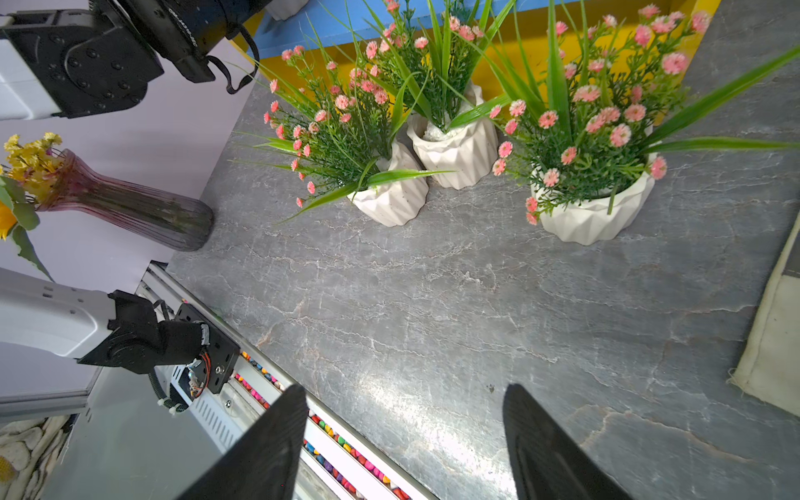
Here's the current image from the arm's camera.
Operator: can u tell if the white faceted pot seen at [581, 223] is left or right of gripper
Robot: right
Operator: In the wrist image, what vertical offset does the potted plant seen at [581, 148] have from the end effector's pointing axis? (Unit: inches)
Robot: up by 2.3
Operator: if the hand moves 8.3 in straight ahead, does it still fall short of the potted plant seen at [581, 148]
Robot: No.
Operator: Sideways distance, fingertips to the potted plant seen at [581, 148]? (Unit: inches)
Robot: right by 4.3
